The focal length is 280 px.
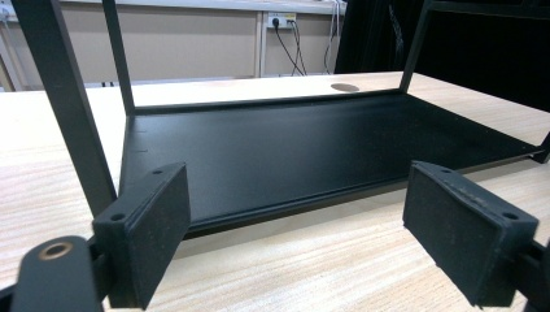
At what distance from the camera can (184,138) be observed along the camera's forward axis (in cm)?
22.7

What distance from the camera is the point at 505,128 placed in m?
0.32

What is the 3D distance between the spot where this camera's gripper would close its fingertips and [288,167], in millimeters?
89

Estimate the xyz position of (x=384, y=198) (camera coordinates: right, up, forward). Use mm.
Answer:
(73, -28, 188)

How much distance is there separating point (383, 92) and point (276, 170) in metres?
0.23

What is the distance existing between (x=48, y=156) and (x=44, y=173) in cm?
2.3

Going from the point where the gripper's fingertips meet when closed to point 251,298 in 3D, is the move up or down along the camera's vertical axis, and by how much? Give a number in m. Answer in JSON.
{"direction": "down", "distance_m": 0.054}

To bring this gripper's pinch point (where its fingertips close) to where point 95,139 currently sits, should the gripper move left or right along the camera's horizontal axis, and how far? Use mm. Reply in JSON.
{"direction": "left", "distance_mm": 74}

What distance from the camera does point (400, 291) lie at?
13.0 centimetres

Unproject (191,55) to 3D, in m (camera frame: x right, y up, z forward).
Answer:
(-0.398, 0.481, 1.337)

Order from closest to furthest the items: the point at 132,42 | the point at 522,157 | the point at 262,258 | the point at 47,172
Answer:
the point at 262,258
the point at 47,172
the point at 522,157
the point at 132,42

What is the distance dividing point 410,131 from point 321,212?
150mm

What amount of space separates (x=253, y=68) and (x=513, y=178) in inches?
54.91

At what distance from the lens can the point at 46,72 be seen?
86mm

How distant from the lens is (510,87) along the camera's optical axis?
2.896 feet

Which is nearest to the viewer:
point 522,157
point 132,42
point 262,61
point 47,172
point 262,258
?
point 262,258

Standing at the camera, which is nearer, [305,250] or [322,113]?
[305,250]

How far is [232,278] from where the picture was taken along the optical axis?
13.0 centimetres

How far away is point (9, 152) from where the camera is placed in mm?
211

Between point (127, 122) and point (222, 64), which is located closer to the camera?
point (127, 122)

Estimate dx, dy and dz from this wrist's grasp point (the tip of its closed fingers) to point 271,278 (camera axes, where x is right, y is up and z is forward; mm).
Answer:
(-11, -50, 18)

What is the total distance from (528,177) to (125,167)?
307 millimetres

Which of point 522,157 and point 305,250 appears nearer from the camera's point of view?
point 305,250

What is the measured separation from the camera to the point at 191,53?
1.33m

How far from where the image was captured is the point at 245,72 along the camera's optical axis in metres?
1.49

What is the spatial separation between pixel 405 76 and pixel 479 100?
127 millimetres

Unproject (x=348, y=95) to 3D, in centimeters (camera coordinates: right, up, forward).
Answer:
(8.7, 7.3, 33.6)
